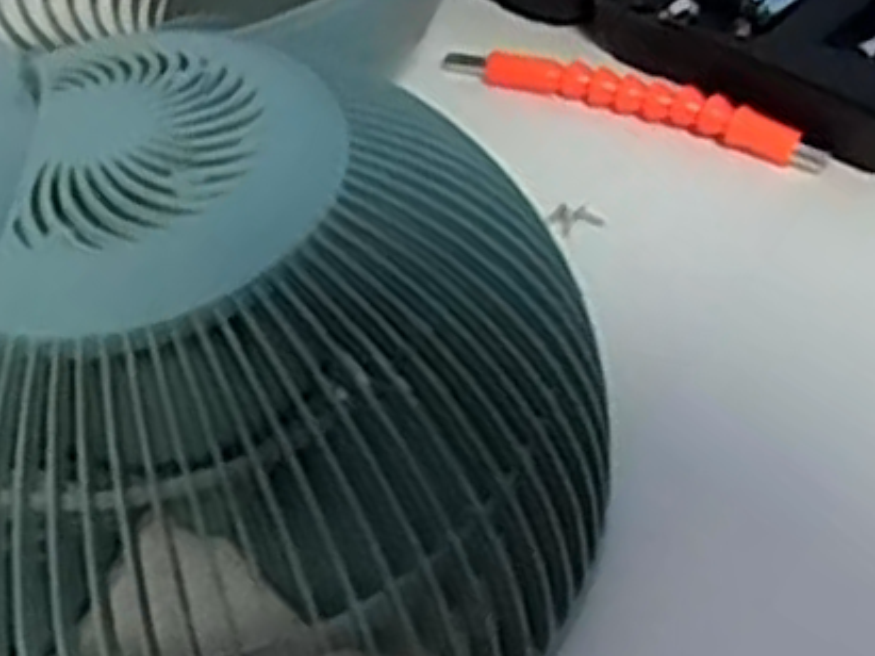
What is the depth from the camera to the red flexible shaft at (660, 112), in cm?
55.9
